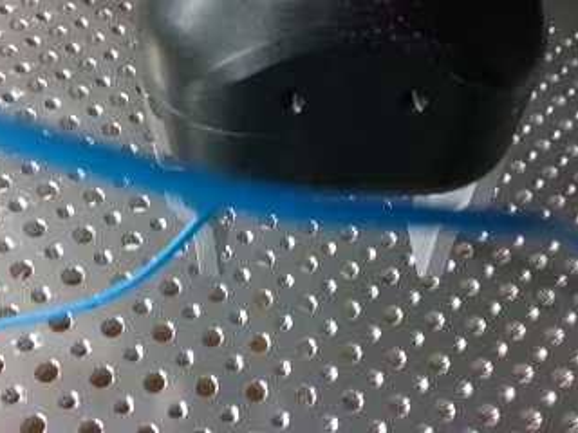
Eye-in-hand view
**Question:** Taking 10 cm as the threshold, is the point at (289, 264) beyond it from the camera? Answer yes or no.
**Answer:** Yes.

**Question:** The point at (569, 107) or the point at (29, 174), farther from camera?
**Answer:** Between the point at (569, 107) and the point at (29, 174), the one lying at greater depth is the point at (569, 107).

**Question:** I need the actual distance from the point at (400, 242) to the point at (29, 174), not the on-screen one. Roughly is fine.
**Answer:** Straight-line distance, the point at (400, 242) to the point at (29, 174): 18 cm.

